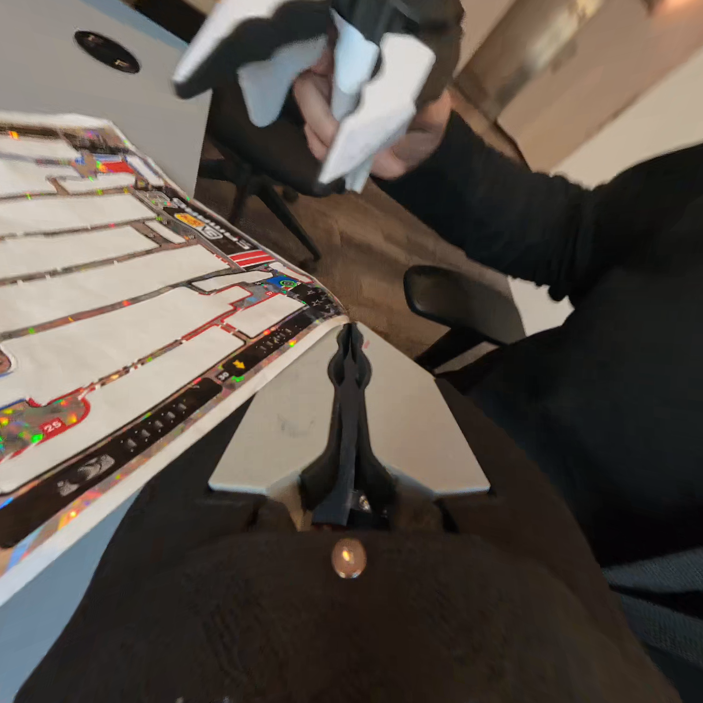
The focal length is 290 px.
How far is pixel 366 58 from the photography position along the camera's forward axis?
0.535ft

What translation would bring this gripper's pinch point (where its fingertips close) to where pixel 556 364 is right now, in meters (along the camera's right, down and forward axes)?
(0.143, 0.024, 0.053)

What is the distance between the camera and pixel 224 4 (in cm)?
12.1

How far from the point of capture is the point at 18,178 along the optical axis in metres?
0.138

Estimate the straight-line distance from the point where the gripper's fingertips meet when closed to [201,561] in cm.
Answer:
11.7

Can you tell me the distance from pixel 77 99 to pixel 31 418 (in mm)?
224

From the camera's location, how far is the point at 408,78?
13.8 centimetres

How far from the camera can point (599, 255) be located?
27.9cm

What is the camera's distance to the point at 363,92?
0.128m

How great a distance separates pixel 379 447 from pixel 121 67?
11.97 inches

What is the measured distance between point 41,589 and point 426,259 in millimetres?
1909

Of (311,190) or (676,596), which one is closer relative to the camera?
(676,596)

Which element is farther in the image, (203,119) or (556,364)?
(203,119)

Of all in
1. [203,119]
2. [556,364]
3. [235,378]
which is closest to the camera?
[235,378]

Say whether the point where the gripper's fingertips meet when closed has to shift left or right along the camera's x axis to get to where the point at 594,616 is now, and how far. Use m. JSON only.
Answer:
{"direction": "right", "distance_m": 0.038}

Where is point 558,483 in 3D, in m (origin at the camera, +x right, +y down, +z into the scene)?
(0.121, 0.077, 0.172)

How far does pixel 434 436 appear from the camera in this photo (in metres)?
0.076

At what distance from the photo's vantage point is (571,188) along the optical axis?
299 millimetres

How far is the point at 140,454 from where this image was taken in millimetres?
55

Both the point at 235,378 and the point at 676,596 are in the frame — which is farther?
the point at 676,596

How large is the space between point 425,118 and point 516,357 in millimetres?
188

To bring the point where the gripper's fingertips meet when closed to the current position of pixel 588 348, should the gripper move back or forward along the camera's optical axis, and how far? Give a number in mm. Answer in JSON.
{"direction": "forward", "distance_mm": 42}

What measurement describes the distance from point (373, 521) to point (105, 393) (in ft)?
0.595

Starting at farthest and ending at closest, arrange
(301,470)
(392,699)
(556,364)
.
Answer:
(556,364)
(301,470)
(392,699)

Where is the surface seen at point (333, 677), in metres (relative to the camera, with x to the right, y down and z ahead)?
(-0.002, 0.042, 0.038)

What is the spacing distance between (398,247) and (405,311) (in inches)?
17.84

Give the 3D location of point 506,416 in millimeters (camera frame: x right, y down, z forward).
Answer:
(110, 46, 209)
